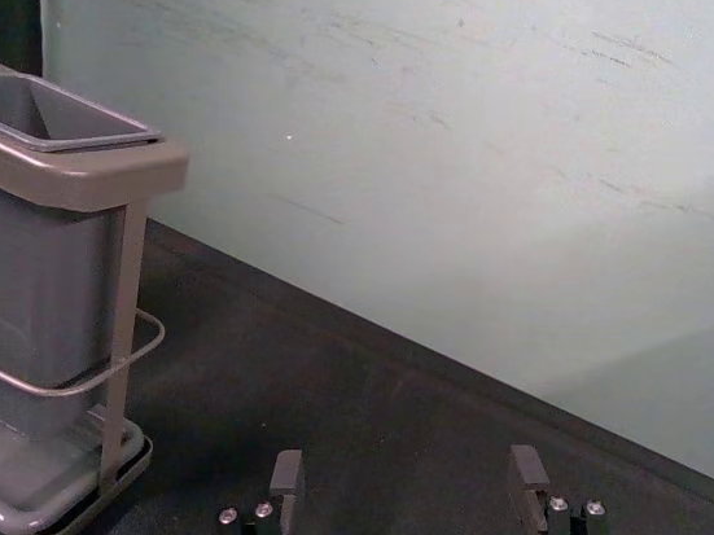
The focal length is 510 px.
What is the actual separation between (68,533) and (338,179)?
56.9cm

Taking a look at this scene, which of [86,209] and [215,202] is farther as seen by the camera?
[215,202]

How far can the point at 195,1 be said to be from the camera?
2.295 ft

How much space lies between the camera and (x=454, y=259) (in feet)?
2.304

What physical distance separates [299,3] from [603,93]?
38.8cm

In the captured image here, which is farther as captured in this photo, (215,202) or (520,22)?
(215,202)

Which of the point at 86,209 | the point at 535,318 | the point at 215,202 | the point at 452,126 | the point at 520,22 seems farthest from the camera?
the point at 215,202

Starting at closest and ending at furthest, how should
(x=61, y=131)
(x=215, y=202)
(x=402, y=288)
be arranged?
(x=61, y=131), (x=402, y=288), (x=215, y=202)

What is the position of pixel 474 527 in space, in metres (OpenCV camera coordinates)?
(0.065, 0.145, 0.277)

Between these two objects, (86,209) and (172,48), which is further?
(172,48)

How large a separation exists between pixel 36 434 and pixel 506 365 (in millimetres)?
639

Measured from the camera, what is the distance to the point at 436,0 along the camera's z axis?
0.602 m

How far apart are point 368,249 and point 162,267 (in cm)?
36.5

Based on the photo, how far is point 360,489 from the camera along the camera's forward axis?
0.277m

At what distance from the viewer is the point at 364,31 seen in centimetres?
64.0

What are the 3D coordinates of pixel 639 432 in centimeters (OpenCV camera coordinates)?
(40.0, 23.3, 70.1)

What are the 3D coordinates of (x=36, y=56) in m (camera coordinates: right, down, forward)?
(-0.477, -0.315, 0.774)

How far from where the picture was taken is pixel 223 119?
744mm

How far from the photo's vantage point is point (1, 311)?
0.568ft

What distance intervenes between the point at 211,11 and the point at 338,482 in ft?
2.140

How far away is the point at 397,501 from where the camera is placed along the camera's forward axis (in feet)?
0.907

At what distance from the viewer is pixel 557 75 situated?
0.586m

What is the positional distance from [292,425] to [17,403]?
0.484 ft
